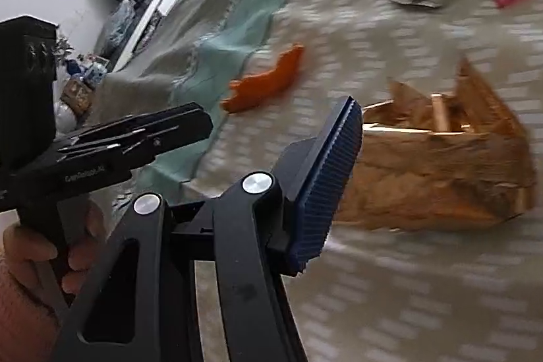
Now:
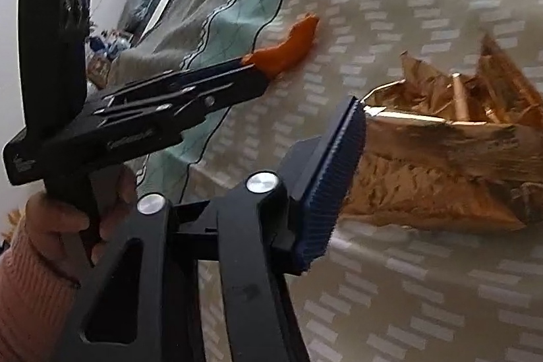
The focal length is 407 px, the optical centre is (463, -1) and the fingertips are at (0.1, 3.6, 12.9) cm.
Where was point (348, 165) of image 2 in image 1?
[345, 163]
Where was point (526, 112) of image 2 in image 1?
[498, 124]
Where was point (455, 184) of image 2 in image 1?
[437, 188]
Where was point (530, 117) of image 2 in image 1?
[502, 128]
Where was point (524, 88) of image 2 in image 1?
[496, 104]
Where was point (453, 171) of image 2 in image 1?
[435, 176]
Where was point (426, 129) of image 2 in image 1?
[411, 140]
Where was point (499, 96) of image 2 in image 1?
[474, 113]
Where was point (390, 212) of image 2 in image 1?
[379, 216]
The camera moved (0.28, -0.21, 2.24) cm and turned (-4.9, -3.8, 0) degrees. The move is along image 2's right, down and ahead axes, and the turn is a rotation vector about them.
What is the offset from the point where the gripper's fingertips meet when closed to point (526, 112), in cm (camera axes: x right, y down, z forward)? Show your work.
Same point in image 1: (498, 124)
Lens distortion: small
With the camera's turn undone = (498, 124) rotated by (4.9, 3.8, 0) degrees = (524, 88)
Disparity in y = 88 - 112 = -24 px
Pixels from centre = 88 - (-1) = 89 px
Depth = (focal length * move down - pixels from centre * move ahead) / disparity = (407 * (-0.21) - 89 * 2.24) / (-24) = (-85.47 - 199.36) / (-24) = -284.83 / (-24) = 11.9 cm
Right of the camera = (x - centre x) * depth / focal length = (526 - 463) * 11.9 / 407 = 1.8 cm
Down from the camera = (y - centre y) * depth / focal length = (112 - (-1)) * 11.9 / 407 = 3.3 cm
From the fingertips = (right, down, depth) - fingertips = (1.8, 3.3, 11.9) - (0.1, 3.6, 12.9) = (1.7, -0.3, -1.0) cm
Between the fingers? yes
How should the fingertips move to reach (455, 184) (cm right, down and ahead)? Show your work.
Same point in image 1: (437, 188)
Lens distortion: significant, but it mostly cancels in the depth
With the camera's turn undone = (437, 188) rotated by (4.9, 3.8, 0) degrees = (464, 147)
Disparity in y = 147 - 184 = -37 px
Pixels from centre = 147 - (-1) = 148 px
Depth = (focal length * move down - pixels from centre * move ahead) / disparity = (407 * (-0.21) - 148 * 2.24) / (-37) = (-85.47 - 331.52) / (-37) = -416.99 / (-37) = 11.3 cm
Right of the camera ≈ -0.2 cm
Down from the camera ≈ 5.5 cm
From the fingertips = (right, down, depth) - fingertips = (-0.2, 5.5, 11.3) - (0.1, 3.6, 12.9) = (-0.3, 1.9, -1.6) cm
Between the fingers? maybe
